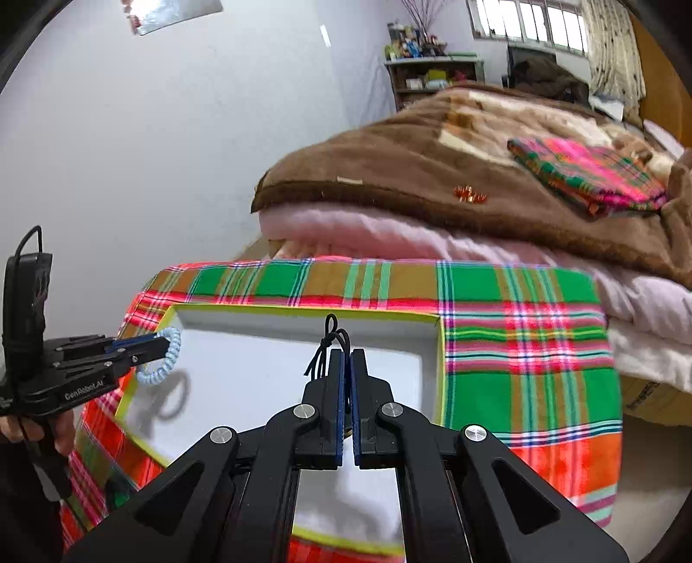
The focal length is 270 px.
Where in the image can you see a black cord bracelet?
(327, 341)

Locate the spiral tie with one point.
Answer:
(152, 377)

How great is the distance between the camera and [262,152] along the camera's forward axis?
1031 millimetres

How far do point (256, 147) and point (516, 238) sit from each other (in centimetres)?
108.8

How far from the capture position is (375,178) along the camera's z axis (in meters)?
0.37

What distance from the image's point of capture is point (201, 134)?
775 millimetres

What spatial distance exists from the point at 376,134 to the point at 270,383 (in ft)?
1.59

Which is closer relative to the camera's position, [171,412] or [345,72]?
[171,412]

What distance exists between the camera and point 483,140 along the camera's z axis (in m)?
0.48

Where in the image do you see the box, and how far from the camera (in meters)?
(303, 323), 0.214 meters

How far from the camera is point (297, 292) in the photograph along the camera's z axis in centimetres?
26.2

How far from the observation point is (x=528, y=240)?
275 millimetres

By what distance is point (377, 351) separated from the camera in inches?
7.76

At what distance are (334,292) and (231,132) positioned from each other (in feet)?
3.29

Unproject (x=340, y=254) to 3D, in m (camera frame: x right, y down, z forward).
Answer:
(-0.006, -0.052, 0.388)

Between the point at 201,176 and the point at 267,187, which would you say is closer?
the point at 267,187

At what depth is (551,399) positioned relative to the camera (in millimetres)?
133

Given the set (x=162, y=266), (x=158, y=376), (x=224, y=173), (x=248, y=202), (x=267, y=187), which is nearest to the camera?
(x=158, y=376)

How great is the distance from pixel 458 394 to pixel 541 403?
64 millimetres

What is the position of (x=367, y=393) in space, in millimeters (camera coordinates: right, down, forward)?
(8, 37, 90)
